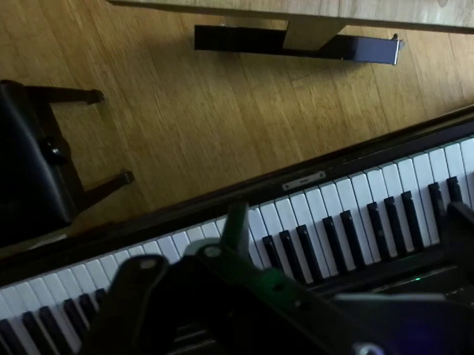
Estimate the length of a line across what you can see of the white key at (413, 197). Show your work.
Actual span: about 14.1 cm
Endpoints: (403, 160), (428, 246)
Span in pixels = sqrt((428 - 403)^2 + (246 - 160)^2) = 90 px
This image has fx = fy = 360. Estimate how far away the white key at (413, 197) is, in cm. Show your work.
Distance = focal length * actual span / span in pixels = 360 * 14.1 / 90 = 56.4 cm
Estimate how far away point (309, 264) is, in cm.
56.2
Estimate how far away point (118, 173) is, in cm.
130.4
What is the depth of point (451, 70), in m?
1.22
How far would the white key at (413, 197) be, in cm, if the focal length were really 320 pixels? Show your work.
Distance = focal length * actual span / span in pixels = 320 * 14.1 / 90 = 50.1 cm
